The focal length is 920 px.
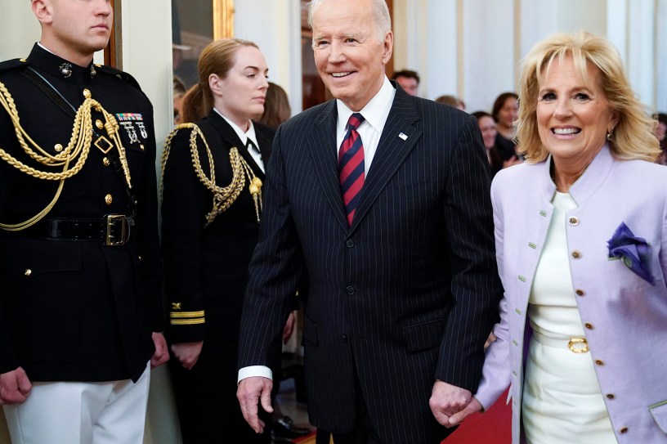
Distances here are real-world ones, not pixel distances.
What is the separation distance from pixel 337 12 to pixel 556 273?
0.78m

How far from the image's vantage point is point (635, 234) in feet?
6.15

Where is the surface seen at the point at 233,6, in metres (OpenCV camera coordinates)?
(-0.56, -1.20, 5.09)

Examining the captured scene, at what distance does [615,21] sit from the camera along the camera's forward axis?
1188cm

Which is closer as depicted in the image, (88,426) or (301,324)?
(88,426)

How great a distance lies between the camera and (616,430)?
1.87 metres

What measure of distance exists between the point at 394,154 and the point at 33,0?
105 cm

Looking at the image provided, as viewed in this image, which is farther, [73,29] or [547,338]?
[73,29]

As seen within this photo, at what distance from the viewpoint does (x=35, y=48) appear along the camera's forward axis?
2.46 m

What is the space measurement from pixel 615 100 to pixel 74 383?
1525 millimetres

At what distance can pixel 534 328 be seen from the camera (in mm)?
2064

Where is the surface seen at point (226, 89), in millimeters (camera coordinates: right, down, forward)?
(-374, -465, 3221)

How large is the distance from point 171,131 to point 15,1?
71 centimetres

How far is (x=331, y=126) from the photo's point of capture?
2.28 meters

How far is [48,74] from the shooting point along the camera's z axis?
2.46 metres

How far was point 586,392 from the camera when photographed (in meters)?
1.94

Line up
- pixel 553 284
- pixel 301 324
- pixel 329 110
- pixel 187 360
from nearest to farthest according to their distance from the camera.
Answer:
pixel 553 284 < pixel 329 110 < pixel 187 360 < pixel 301 324

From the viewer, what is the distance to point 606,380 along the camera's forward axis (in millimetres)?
1879

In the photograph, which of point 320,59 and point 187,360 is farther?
point 187,360

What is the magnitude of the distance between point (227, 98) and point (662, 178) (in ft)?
5.71

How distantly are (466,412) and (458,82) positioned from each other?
19.3 ft

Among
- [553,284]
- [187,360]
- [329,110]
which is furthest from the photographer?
[187,360]

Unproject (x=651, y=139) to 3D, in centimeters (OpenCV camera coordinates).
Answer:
(70, -18, 198)
